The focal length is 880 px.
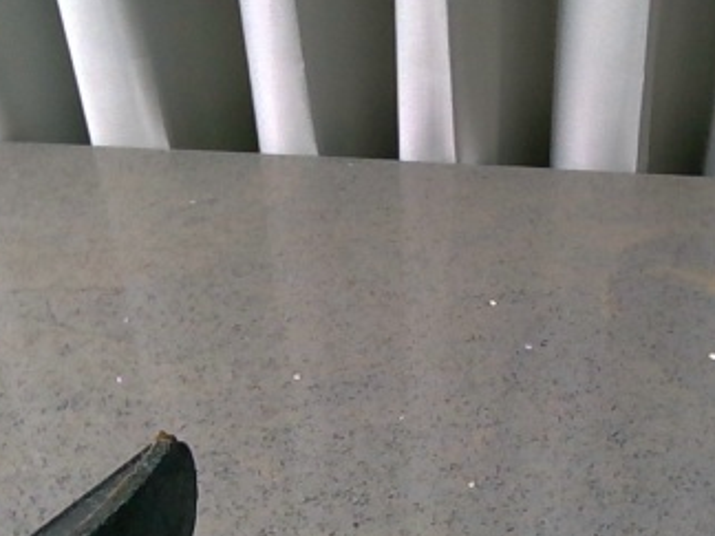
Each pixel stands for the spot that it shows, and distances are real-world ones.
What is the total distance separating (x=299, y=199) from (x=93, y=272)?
168 millimetres

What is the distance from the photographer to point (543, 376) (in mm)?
495

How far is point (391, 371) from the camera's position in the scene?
506 millimetres

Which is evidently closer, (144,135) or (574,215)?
(574,215)

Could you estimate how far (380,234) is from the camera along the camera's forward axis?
651 mm

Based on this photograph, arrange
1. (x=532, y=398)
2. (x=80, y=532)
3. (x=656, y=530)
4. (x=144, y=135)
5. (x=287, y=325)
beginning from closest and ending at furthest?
(x=80, y=532)
(x=656, y=530)
(x=532, y=398)
(x=287, y=325)
(x=144, y=135)

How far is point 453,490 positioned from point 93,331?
0.259 meters

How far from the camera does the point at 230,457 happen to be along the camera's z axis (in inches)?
17.84

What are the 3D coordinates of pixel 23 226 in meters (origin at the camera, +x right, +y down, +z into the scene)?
(-0.249, -0.031, 0.693)

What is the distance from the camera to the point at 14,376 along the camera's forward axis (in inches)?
20.69

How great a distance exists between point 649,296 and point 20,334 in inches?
15.59

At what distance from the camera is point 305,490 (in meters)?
0.429

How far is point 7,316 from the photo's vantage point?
0.583m

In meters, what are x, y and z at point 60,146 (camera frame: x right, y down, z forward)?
(-0.262, -0.108, 0.822)

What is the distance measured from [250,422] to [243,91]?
1.315 feet

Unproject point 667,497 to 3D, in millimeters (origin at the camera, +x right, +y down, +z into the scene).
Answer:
(149, 111, 409)

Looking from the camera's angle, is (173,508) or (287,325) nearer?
(173,508)

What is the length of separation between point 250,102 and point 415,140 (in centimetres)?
15.8

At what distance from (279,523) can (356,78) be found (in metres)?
0.428

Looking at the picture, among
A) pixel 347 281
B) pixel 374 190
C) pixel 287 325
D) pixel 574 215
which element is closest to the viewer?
pixel 287 325

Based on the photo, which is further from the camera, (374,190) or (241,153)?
(241,153)

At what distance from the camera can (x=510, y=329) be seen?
0.536 meters

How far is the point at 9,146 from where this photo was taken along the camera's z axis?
2.711 ft
